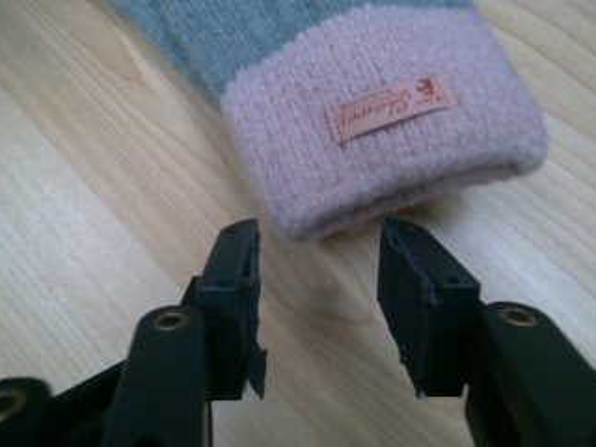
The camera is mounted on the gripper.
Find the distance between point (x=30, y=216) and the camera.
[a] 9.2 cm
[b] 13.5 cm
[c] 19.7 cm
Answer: b
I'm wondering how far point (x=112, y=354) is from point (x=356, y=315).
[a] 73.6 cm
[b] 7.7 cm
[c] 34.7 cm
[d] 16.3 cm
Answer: b
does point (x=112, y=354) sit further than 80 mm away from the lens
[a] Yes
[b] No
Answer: a
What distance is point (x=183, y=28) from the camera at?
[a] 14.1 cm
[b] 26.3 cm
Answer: a
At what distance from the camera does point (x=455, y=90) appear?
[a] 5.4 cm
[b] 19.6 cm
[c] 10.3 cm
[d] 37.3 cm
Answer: c
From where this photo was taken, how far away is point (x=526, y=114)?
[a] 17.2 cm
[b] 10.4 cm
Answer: b
